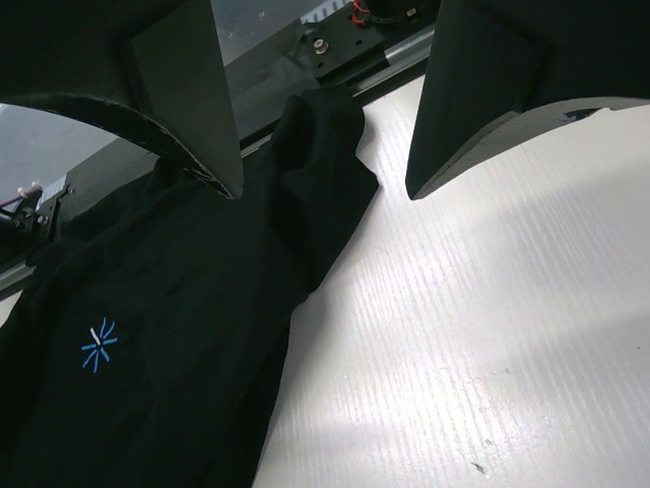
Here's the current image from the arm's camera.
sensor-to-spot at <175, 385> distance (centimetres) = 25
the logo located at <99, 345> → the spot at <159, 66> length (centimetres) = 39
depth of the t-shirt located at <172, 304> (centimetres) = 34
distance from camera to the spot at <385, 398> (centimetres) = 23
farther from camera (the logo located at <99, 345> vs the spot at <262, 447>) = logo located at <99, 345>
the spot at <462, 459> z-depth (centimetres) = 20
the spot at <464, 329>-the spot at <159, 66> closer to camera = spot at <159, 66>
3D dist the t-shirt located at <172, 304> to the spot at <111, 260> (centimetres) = 13
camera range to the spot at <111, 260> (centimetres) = 42
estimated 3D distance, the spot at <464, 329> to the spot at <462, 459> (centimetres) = 7
